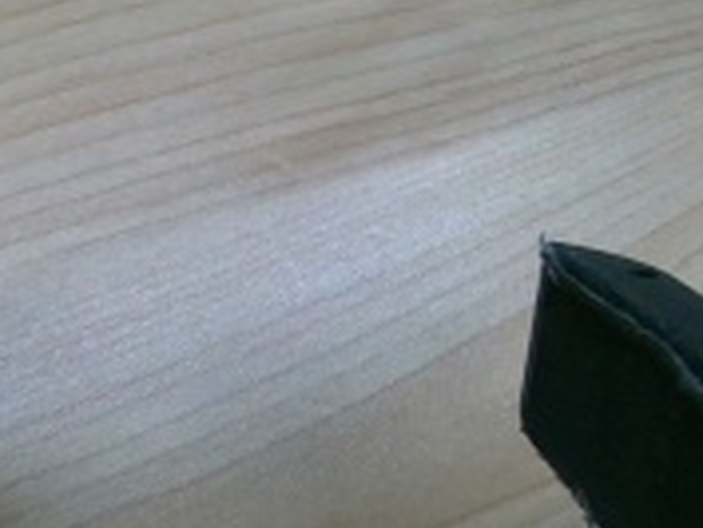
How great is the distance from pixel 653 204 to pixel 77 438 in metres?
0.109

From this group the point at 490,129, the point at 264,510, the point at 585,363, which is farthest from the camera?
the point at 490,129

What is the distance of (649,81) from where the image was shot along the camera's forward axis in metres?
0.184

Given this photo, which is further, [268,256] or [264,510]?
[268,256]

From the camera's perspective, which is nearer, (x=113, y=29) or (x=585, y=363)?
(x=585, y=363)

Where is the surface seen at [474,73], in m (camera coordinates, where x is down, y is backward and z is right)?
(-0.037, -0.173, 0.022)

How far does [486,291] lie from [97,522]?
0.072 meters

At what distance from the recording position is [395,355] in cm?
13.7

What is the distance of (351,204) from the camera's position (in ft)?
0.491

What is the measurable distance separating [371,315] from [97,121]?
57 millimetres

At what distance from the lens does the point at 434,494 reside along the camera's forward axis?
0.127m

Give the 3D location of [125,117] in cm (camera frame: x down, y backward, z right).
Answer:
(-2.6, -14.7, -4.0)

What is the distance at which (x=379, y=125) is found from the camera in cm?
16.1

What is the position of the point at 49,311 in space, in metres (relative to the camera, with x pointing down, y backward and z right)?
(0.007, -0.124, -0.045)

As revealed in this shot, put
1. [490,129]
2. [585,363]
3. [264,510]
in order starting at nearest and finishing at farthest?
1. [585,363]
2. [264,510]
3. [490,129]

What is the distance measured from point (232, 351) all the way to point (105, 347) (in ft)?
0.063

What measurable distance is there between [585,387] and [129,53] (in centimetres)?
10.3

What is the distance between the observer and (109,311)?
0.127m

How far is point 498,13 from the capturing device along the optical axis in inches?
7.24

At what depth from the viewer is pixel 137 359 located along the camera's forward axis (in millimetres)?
125

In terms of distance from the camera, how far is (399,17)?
17.7 cm

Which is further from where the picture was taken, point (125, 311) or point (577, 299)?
point (125, 311)

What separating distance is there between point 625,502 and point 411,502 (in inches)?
1.70
